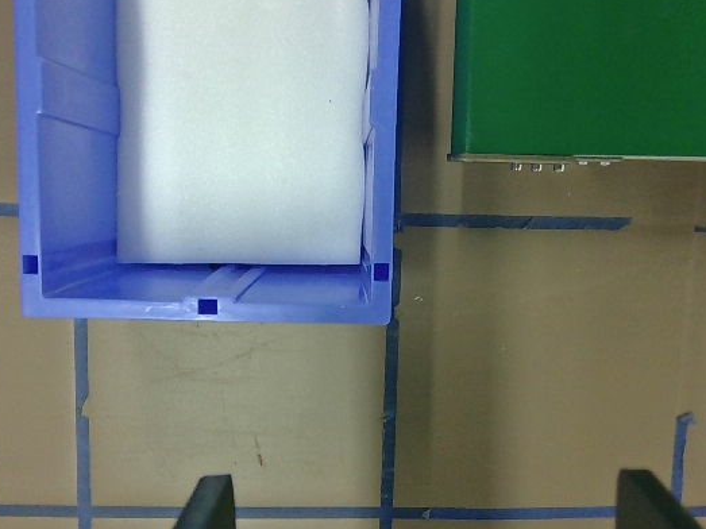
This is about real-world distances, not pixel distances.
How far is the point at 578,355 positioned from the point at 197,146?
33.1 cm

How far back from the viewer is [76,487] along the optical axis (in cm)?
50.7

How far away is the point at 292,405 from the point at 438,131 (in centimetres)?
24.2

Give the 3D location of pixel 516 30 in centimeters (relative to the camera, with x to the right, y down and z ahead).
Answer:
(10.4, -15.0, 39.6)

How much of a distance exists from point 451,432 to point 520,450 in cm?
5.8

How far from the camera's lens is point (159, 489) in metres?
0.506

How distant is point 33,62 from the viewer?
1.096ft

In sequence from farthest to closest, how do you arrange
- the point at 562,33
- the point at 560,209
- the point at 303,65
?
1. the point at 560,209
2. the point at 303,65
3. the point at 562,33

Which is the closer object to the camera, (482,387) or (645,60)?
(645,60)

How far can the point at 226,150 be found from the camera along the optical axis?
439 mm

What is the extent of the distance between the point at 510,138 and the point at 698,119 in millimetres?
124

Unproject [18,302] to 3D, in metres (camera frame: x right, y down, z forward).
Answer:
(-0.257, 0.030, 0.488)

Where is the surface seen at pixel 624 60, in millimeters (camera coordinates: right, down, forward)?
(175, -132, 397)

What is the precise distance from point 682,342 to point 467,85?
274 mm

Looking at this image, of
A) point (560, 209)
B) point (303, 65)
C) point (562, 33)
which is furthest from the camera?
point (560, 209)

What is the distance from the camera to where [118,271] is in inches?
17.11

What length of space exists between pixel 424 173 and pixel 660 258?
0.198 metres

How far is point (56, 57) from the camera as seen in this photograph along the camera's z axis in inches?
13.92

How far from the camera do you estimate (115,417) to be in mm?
499

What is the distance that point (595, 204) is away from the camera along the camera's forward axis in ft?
1.566

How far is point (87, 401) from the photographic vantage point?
1.634 ft

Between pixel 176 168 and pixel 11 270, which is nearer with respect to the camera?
pixel 176 168

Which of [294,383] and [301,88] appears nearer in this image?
[301,88]
